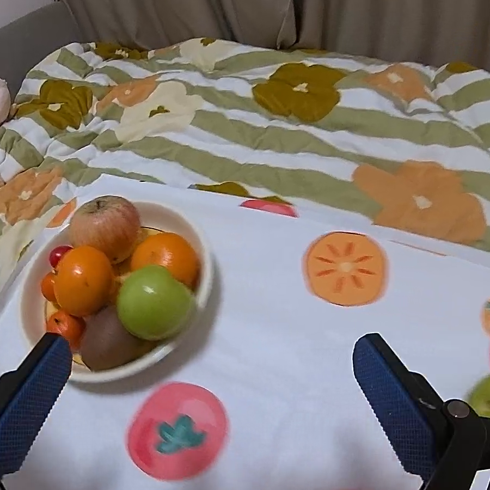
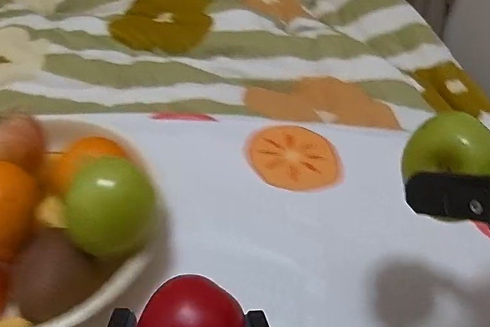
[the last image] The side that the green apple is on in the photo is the left.
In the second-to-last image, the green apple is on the left.
